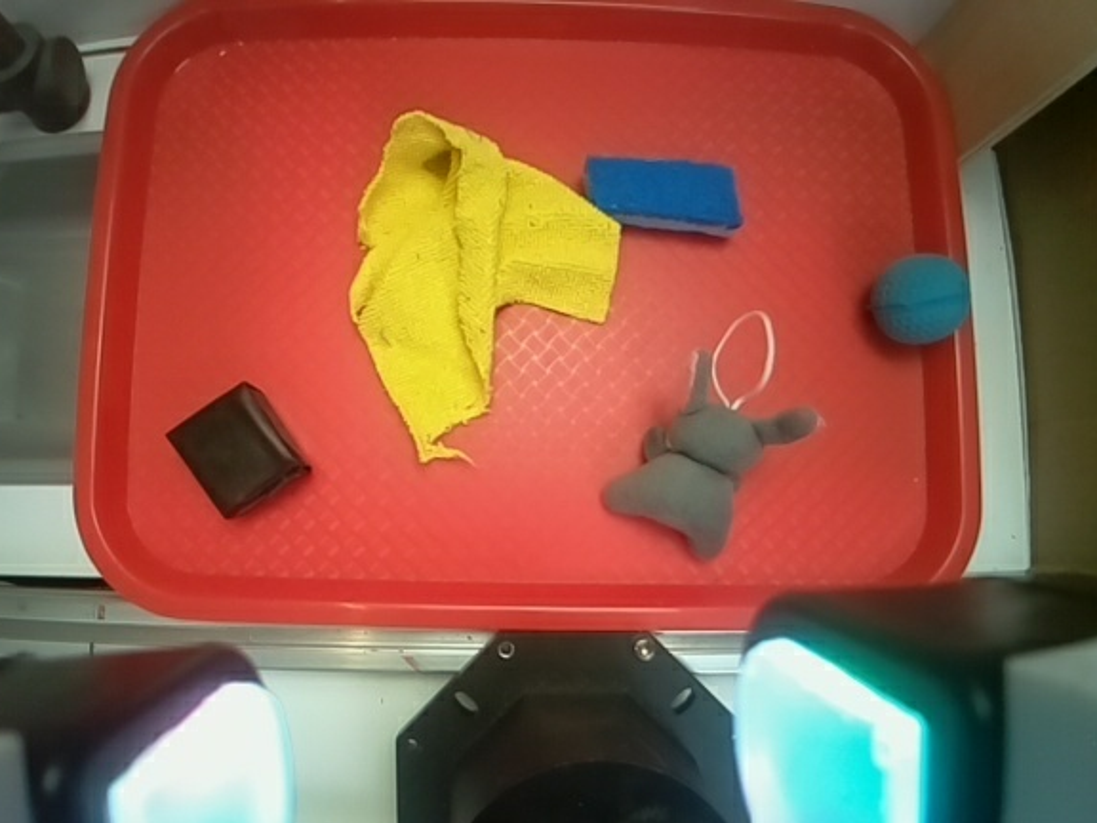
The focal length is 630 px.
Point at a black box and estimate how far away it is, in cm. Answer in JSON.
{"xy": [239, 448], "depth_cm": 26.6}
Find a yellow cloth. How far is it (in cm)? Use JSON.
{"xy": [459, 267], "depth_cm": 27.6}
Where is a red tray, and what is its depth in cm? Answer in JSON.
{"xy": [522, 582], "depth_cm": 28.6}
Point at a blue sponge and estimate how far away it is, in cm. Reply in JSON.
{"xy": [663, 197], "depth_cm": 27.6}
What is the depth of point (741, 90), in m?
0.299
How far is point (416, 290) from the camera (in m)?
0.277
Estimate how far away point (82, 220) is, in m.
0.311
